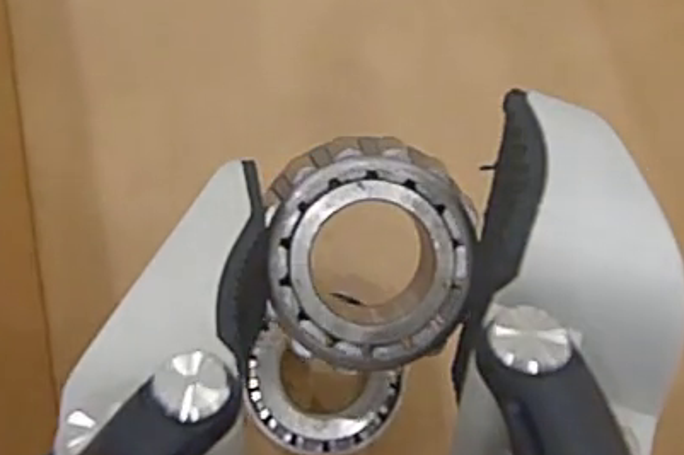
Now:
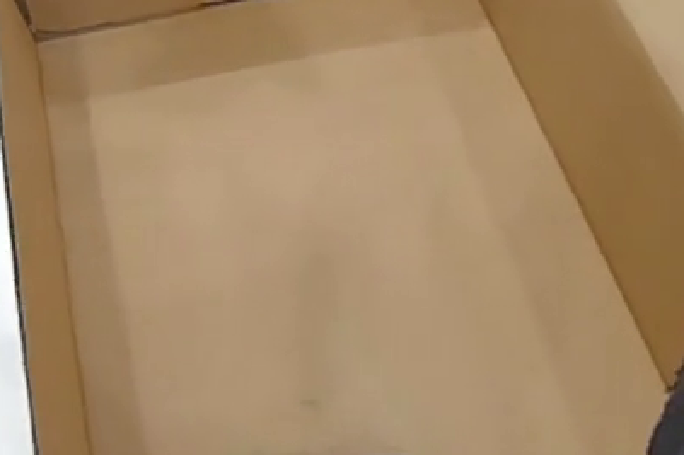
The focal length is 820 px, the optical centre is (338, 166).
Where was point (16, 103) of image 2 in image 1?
out of view
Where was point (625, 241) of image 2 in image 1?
out of view
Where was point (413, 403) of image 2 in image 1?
hidden
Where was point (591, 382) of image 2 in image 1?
out of view
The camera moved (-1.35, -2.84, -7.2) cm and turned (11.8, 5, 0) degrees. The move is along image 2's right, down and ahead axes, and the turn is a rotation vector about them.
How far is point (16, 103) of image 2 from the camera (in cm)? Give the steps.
Match in image 1: out of view, so can't triangulate
Depth by eye ≈ 28.1 cm
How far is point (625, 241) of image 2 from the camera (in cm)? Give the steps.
Match in image 1: out of view, so can't triangulate
Depth by eye ≈ 29.7 cm
